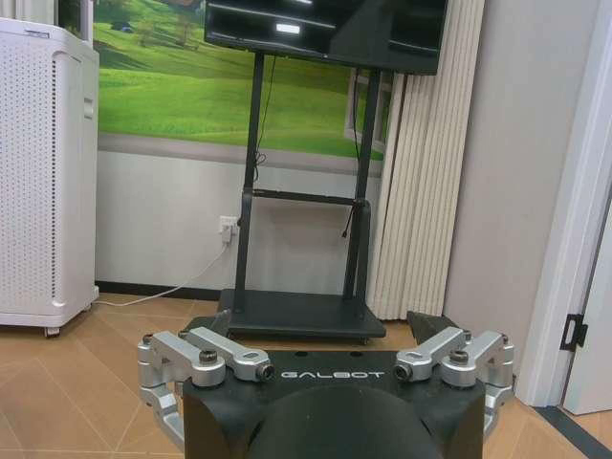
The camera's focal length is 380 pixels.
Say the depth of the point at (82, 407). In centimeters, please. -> 101.9 centimeters.
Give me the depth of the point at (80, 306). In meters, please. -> 1.467 meters.
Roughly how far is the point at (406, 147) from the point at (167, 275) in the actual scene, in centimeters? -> 129.6 centimeters.
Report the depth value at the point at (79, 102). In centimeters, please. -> 131.2 centimeters.
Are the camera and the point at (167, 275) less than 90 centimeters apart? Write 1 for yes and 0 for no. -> 0
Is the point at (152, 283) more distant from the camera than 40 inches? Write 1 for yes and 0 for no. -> 1
